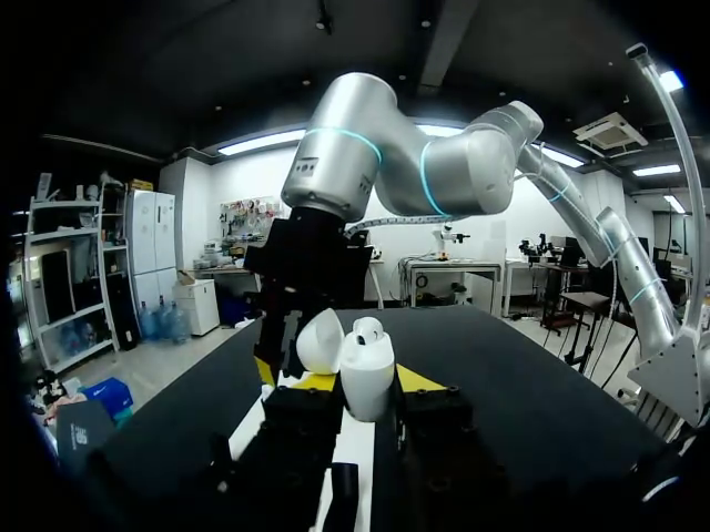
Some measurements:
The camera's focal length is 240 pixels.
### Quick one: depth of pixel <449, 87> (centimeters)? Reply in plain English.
The range from the camera to pixel <449, 87> is 220.0 centimeters.

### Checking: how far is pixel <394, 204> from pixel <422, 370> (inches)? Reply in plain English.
The vector from pixel <394, 204> to pixel <422, 370> has a length of 10.4 inches.

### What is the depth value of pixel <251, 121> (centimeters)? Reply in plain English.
From where the picture was taken, pixel <251, 121> is about 238.8 centimeters away.

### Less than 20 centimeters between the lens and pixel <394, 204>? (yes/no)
No.

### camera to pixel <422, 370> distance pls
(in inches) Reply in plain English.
Pixel <422, 370> appears at a camera distance of 14.2 inches.

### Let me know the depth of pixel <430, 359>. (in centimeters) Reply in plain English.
The camera is separated from pixel <430, 359> by 39.6 centimeters.

